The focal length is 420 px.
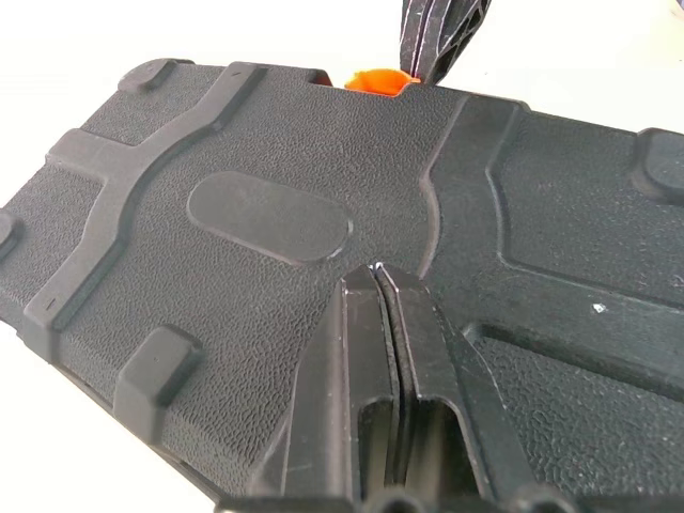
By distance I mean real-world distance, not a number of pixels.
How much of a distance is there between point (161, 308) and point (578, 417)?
0.119 metres

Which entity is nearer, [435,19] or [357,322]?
[357,322]

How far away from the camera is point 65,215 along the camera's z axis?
176 millimetres

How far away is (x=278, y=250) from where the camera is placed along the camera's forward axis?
131mm

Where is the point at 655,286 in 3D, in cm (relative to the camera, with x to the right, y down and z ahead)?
(8.1, 0.8, 10.8)

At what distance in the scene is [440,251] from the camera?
0.119m

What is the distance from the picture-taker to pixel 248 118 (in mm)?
175

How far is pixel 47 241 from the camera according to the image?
17.1 cm

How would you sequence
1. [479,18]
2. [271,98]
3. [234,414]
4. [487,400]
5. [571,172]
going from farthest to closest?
1. [271,98]
2. [479,18]
3. [571,172]
4. [234,414]
5. [487,400]

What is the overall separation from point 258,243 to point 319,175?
0.032m

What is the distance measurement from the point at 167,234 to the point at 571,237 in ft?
0.427

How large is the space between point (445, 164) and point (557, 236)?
0.135 ft

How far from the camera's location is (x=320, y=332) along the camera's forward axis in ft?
0.230

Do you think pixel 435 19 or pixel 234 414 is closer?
pixel 234 414

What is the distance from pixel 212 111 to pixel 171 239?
6.6 centimetres

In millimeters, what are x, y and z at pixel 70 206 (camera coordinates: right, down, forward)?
(-116, -21, 179)

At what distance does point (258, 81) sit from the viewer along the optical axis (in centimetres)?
18.7

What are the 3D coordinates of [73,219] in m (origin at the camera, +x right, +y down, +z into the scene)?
(-0.111, -0.015, 0.173)

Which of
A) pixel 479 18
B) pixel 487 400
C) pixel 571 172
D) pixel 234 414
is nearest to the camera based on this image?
pixel 487 400

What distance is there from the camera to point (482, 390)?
0.062 m

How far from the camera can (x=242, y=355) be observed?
0.118 metres

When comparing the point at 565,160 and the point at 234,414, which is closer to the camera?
the point at 234,414

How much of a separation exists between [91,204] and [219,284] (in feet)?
0.284
